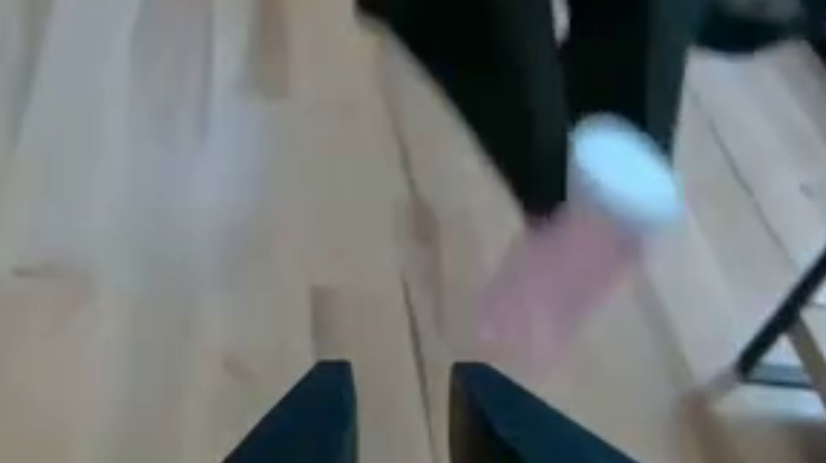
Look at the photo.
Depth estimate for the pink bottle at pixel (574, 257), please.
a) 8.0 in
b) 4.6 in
a)
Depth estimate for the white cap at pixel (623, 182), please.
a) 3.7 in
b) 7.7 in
b)
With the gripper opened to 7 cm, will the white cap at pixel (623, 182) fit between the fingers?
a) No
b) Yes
b)
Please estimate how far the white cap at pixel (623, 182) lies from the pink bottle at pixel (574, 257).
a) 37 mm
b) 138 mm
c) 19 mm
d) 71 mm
c)
